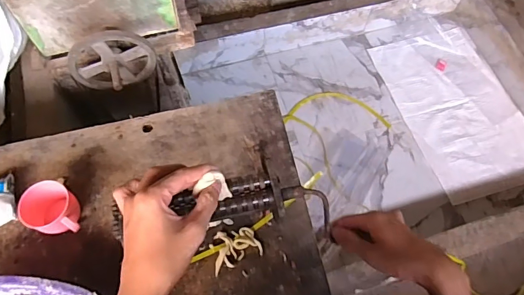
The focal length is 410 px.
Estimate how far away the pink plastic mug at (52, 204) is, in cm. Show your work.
Edge pixels: (17, 208), (80, 208)
Actual size: about 10.2 cm
Size in pixels = 80 - 17 = 63 px
Distance = focal length * actual size / size in pixels = 410 * 10.2 / 63 = 66.4 cm
